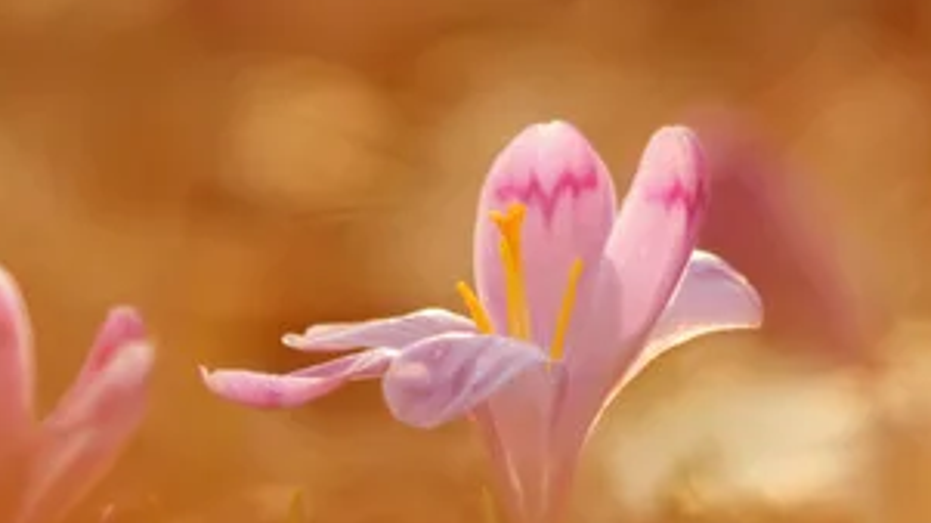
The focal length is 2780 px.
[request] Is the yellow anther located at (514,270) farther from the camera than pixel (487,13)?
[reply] Nope
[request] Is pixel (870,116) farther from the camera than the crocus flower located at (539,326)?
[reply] Yep
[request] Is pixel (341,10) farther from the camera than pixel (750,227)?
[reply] Yep
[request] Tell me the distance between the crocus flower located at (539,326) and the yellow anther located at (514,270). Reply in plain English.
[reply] ~0.6 cm
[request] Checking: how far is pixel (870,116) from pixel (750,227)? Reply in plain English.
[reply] I'd say 3.4 cm.
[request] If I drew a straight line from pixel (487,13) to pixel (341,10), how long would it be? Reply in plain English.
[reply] About 2.1 cm apart.
